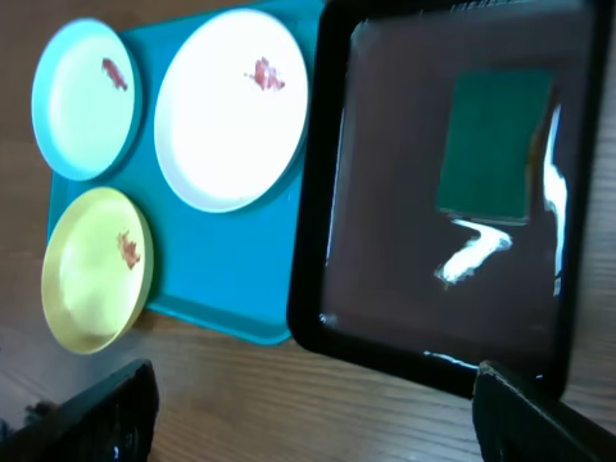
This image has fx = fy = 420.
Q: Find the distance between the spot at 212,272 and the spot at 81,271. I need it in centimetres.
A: About 20.7 cm.
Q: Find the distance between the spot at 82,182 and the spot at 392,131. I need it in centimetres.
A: About 41.0 cm.
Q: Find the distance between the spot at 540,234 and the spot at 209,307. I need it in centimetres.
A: About 29.8 cm.
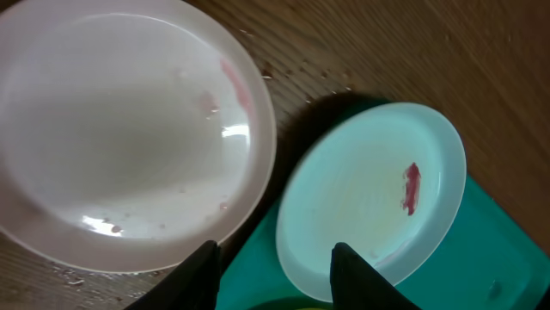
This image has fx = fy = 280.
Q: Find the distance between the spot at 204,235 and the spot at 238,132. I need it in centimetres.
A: About 8.8 cm.
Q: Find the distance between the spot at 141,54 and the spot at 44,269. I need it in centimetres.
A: About 16.3 cm.
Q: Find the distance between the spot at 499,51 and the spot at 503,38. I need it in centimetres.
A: About 1.3 cm.
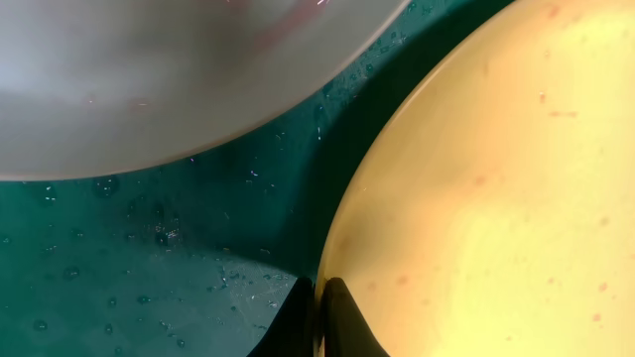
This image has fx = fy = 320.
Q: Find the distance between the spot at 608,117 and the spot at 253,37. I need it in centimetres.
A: About 10.5 cm.
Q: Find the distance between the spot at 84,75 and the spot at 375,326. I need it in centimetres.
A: About 10.8 cm.
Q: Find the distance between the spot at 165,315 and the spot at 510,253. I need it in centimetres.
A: About 11.2 cm.
